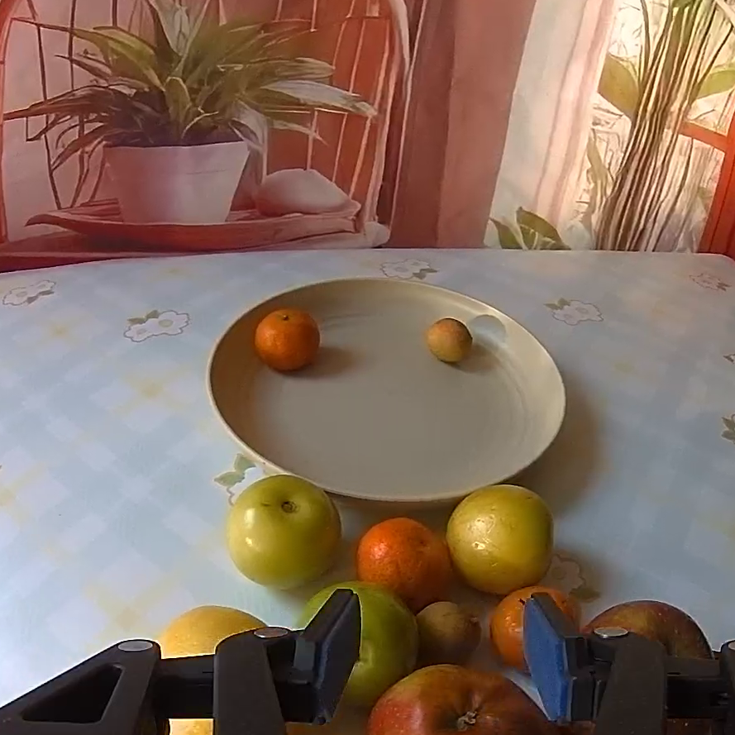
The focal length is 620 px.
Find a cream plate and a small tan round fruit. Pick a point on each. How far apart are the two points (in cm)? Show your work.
Cream plate: pixel (379, 419), depth ≈ 33.4 cm
Small tan round fruit: pixel (448, 337), depth ≈ 36.4 cm
Gap in the image plane ≈ 6.3 cm
Depth gap = 36.4 - 33.4 = 3.0 cm
Distance = √(gap in the image plane² + depth gap²) = √(6.3² + 3.0²) = 7.0 cm
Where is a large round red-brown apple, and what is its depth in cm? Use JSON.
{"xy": [452, 722], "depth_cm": 14.8}
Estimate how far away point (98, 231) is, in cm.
52.2
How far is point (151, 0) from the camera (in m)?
0.38
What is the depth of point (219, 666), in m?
0.09
